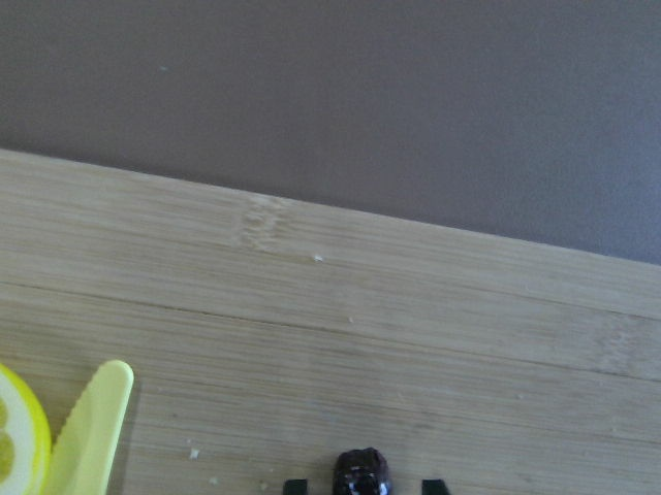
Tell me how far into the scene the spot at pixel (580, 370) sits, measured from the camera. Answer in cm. 18.2 centimetres
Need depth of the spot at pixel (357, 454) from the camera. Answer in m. 0.161 metres
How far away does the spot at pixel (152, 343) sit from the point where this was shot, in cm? 15.9 centimetres
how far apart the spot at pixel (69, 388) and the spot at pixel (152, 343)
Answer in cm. 2.8 centimetres
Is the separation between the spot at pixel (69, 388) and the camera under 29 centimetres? Yes
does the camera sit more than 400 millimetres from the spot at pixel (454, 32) No
